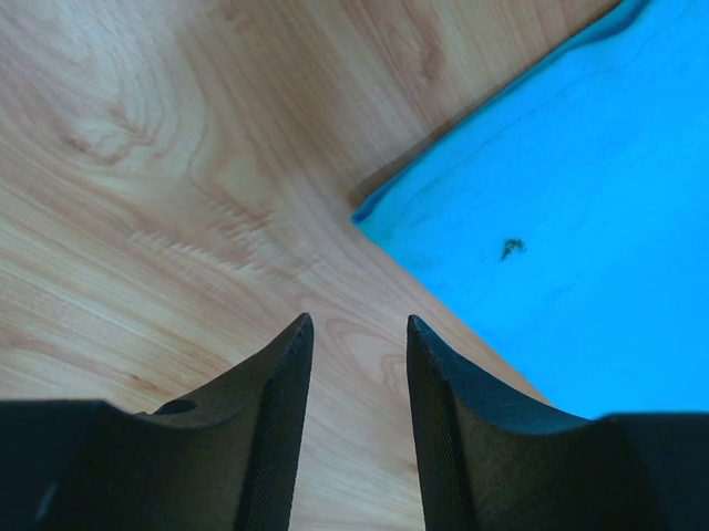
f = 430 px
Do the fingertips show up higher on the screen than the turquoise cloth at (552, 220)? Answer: No.
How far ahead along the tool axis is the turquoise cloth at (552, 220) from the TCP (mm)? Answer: About 56 mm.
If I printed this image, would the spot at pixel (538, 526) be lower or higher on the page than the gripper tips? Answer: The spot at pixel (538, 526) is lower in the image.
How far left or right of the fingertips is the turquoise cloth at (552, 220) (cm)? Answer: It's 8 cm to the right.
